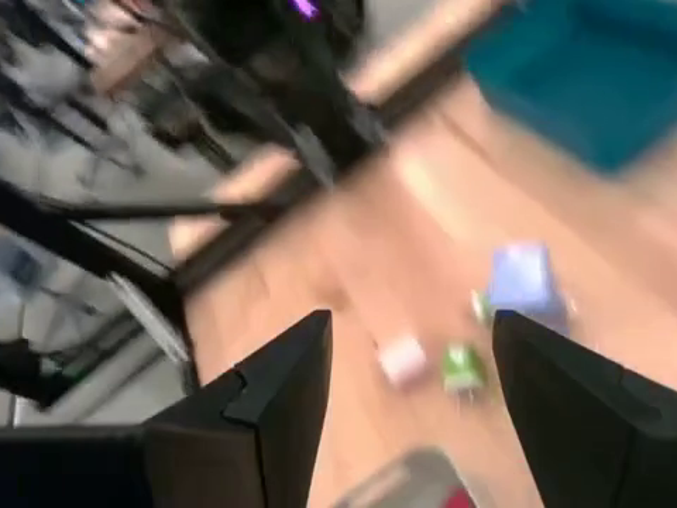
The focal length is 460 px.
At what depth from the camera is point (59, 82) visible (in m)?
1.81

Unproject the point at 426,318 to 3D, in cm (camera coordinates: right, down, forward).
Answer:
(9.7, 7.0, 49.4)

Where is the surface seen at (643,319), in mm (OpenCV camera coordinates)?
(265, 57, 375)

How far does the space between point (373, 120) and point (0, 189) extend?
1.557ft

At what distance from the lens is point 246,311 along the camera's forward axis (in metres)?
0.65

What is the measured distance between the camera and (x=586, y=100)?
1.727 ft

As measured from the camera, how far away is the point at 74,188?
11.075 ft

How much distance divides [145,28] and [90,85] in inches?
11.31

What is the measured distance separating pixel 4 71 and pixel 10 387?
4.768 ft

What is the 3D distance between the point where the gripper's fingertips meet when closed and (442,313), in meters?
0.39

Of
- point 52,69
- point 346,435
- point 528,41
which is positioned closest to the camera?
point 346,435

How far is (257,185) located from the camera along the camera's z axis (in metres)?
0.80

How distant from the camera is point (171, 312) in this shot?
28.60 inches

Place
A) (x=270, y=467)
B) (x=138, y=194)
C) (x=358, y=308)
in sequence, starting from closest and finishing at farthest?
(x=270, y=467) < (x=358, y=308) < (x=138, y=194)

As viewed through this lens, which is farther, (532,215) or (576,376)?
(532,215)

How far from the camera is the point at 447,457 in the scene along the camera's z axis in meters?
0.41

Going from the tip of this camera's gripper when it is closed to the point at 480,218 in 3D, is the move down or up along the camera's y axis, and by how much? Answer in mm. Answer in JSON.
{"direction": "up", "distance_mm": 60}

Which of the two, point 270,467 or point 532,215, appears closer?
point 270,467

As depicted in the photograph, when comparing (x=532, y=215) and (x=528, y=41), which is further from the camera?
(x=528, y=41)

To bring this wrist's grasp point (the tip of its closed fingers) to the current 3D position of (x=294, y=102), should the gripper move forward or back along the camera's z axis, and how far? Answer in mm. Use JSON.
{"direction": "forward", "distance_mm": 241}

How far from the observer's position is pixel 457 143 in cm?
60.5

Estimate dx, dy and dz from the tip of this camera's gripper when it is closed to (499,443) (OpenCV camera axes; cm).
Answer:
(12.1, 14.7, 28.0)

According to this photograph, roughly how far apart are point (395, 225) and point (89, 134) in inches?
65.76

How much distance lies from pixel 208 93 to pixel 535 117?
0.37 meters

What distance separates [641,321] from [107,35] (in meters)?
2.06

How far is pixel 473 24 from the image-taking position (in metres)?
0.70

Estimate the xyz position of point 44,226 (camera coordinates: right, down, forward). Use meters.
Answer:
(-0.355, -0.034, 0.584)
